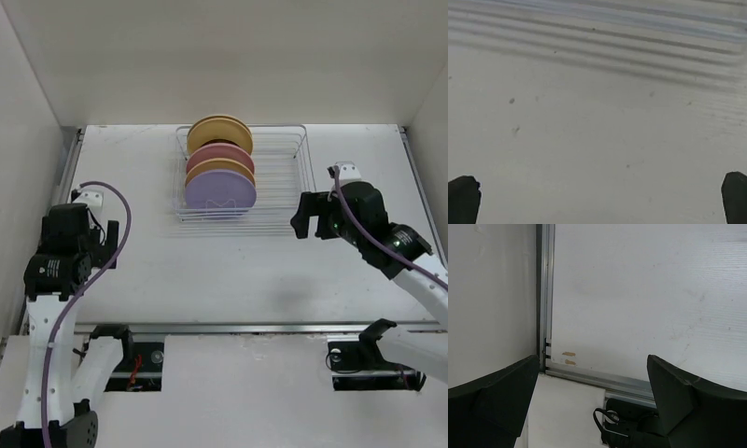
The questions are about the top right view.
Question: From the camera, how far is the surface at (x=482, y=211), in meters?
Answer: 0.389 meters

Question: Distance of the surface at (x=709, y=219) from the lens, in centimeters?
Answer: 33.6 centimeters

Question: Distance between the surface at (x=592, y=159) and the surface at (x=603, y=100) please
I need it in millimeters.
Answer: 52 millimeters

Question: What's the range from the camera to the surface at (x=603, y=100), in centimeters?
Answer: 37.2 centimeters

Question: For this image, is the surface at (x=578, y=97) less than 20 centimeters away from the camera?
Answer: no

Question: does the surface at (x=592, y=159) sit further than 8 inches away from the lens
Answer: yes

